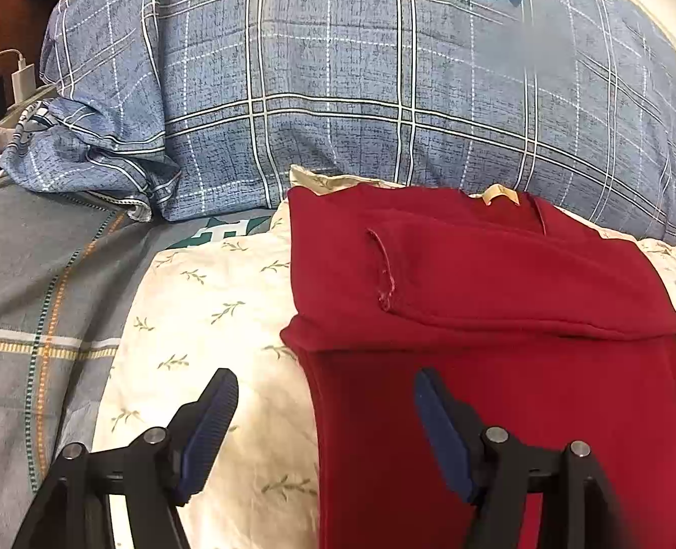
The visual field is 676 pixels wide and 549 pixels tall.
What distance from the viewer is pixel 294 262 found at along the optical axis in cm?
20.6

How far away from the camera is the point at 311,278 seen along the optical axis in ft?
0.621

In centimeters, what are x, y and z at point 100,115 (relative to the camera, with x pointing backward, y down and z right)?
(-22.7, -17.6, -25.0)

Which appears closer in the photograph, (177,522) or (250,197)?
(177,522)

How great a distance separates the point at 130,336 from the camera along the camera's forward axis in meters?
0.189

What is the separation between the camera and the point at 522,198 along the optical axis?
0.991 feet

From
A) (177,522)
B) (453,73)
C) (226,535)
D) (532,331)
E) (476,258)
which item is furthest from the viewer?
(453,73)

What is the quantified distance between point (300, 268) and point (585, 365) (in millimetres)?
212

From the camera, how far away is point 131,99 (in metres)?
0.235

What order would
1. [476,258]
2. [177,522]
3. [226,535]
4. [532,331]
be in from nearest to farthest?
[177,522], [226,535], [532,331], [476,258]

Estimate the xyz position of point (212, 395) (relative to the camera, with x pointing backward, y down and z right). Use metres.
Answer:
(-0.088, 0.038, -0.040)

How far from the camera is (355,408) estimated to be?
5.67 inches

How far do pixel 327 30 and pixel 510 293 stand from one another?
0.289 metres

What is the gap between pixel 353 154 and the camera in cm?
29.7

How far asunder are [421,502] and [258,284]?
0.170 metres

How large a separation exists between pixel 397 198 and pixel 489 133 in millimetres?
135

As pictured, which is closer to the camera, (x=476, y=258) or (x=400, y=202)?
(x=476, y=258)

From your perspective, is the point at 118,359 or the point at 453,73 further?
the point at 453,73

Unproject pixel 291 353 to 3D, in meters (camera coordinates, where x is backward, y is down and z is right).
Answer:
(-0.173, 0.045, -0.027)

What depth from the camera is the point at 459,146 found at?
0.290 metres

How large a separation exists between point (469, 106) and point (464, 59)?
0.055 m

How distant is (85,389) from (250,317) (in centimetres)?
14.0

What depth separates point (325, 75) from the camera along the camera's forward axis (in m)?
0.259
